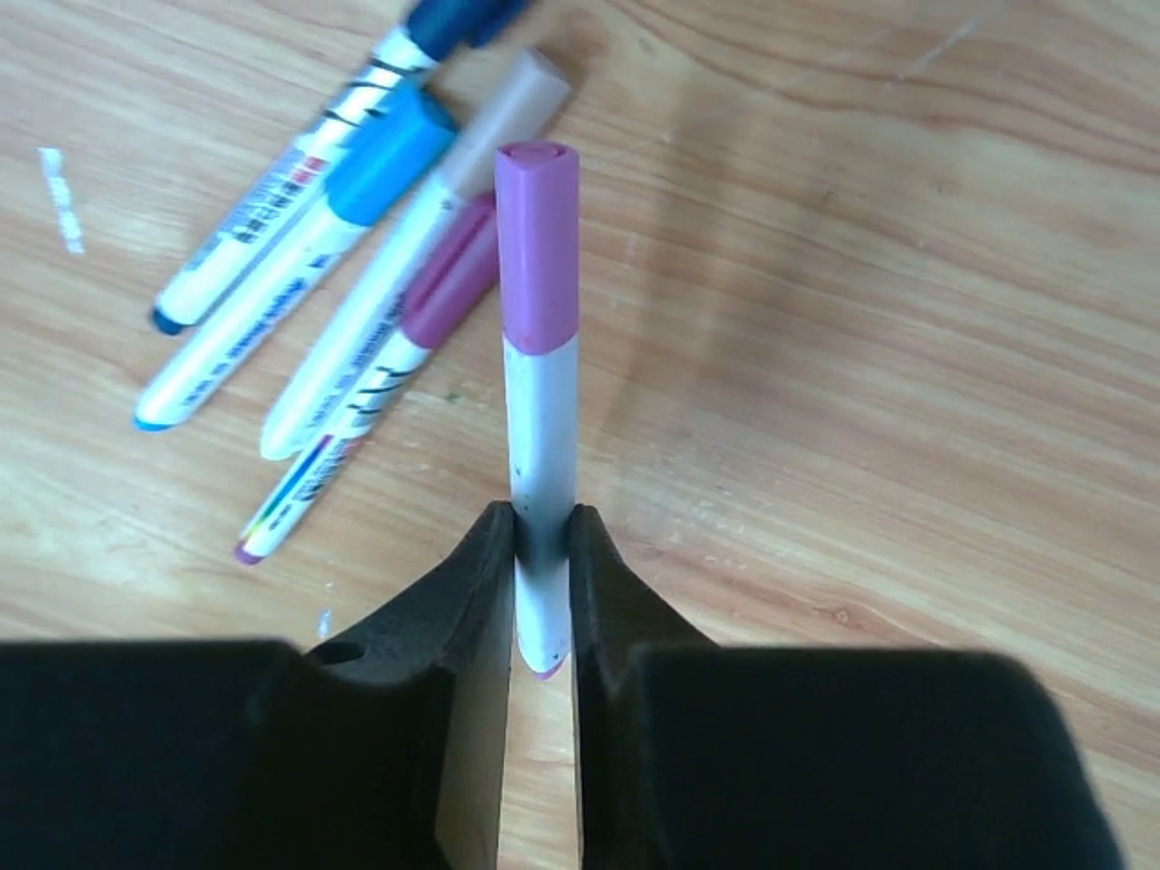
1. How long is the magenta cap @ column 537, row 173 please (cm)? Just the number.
3.1
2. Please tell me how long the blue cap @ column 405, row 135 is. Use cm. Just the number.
3.2
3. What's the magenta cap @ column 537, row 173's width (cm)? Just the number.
1.2
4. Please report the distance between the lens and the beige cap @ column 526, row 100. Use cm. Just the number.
13.6
